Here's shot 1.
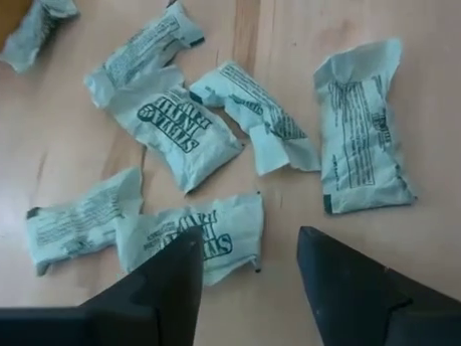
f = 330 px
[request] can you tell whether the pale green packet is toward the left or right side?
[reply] Right
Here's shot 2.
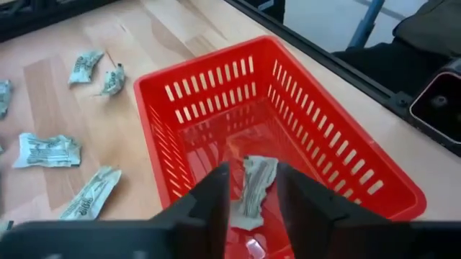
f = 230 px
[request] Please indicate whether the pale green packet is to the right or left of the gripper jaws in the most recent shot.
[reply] Left
